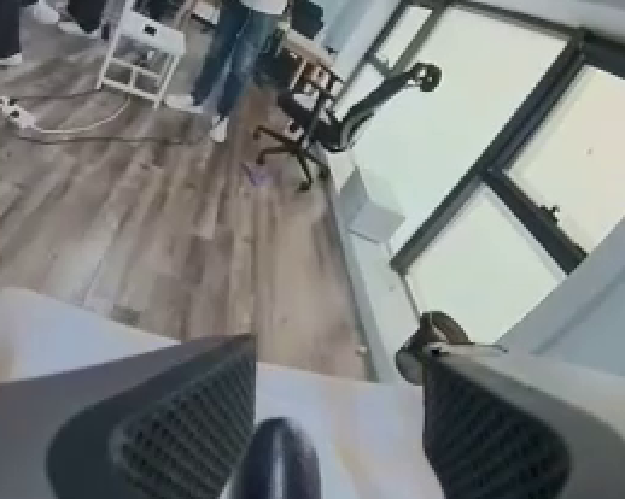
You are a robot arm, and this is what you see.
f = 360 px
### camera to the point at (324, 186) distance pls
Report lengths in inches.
107.1 inches

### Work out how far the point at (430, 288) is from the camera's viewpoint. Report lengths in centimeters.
205.3 centimeters

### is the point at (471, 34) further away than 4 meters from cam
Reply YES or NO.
NO

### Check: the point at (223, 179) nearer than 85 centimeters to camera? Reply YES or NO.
NO

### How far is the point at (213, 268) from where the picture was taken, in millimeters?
1571 millimeters

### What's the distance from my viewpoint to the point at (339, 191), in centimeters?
264.0 centimeters

